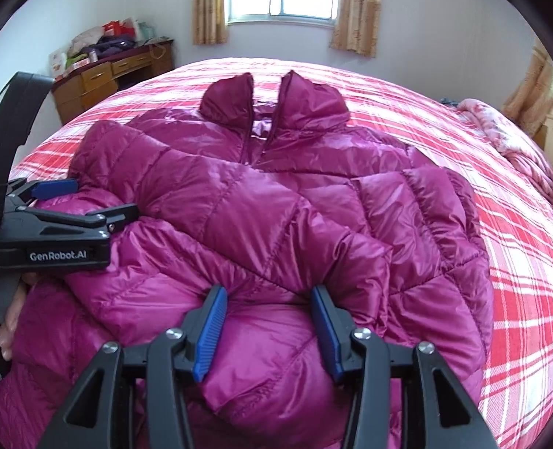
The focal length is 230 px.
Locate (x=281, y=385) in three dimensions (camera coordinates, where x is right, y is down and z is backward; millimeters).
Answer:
(3, 62, -71)

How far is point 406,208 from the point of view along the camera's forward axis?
13.4cm

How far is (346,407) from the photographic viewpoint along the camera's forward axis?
2.53 inches

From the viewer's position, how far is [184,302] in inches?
3.92

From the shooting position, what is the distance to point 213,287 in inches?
4.21

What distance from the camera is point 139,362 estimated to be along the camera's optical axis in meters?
0.058

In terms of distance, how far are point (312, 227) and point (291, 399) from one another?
0.087 meters

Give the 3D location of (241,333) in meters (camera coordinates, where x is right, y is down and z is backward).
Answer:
(-0.016, 0.050, -0.095)

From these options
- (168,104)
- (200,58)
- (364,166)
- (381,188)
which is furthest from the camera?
(200,58)

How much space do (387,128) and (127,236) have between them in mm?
382

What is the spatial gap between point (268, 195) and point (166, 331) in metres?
0.093

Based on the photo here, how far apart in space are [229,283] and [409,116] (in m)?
0.545

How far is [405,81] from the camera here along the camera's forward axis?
135.3cm

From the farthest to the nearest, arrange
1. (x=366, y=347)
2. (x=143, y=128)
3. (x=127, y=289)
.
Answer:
(x=143, y=128), (x=127, y=289), (x=366, y=347)

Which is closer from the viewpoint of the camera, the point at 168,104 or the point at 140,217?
the point at 140,217

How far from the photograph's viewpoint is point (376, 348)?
0.217 ft

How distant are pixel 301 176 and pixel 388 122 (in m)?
0.291

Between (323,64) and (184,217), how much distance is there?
197.3cm

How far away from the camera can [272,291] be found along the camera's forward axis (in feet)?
0.386

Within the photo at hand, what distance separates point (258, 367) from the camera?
0.077 m

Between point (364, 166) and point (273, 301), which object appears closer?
point (273, 301)

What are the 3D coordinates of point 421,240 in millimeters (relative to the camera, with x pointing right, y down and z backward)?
(93, 9, -121)

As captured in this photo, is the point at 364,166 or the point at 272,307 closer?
the point at 272,307
